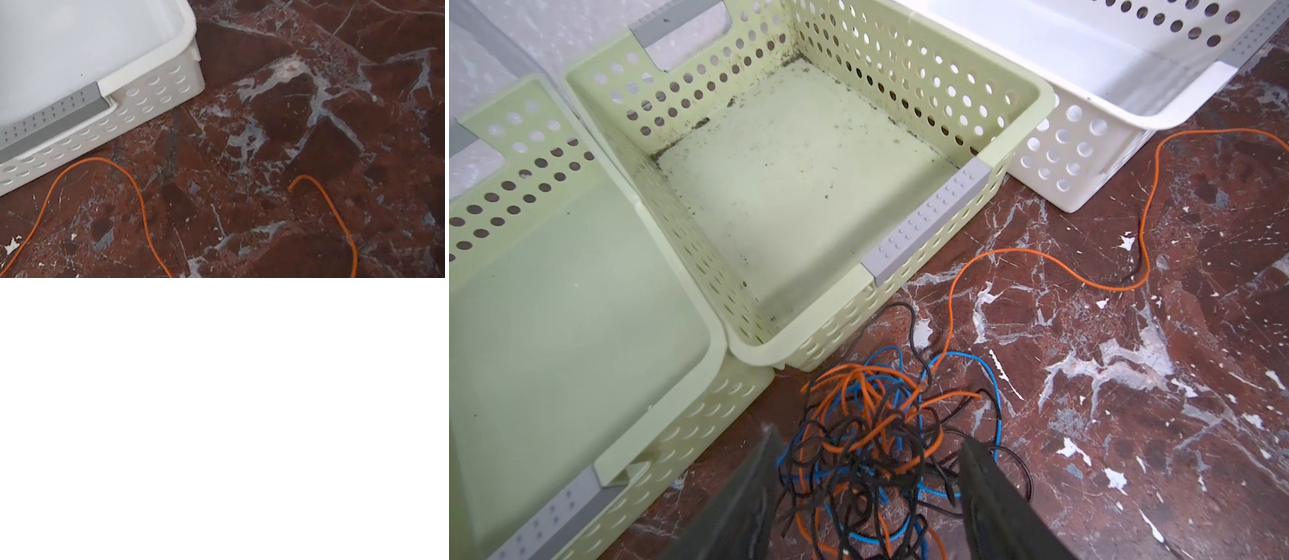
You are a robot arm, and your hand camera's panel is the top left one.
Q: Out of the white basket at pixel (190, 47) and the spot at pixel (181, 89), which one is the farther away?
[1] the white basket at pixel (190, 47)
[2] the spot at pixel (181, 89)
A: [2]
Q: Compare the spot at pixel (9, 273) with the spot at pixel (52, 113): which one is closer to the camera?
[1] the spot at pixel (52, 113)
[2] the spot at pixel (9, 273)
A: [1]
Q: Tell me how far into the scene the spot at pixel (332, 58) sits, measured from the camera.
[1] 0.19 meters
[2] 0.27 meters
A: [2]
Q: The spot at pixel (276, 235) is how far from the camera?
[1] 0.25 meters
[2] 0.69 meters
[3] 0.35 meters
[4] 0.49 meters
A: [1]
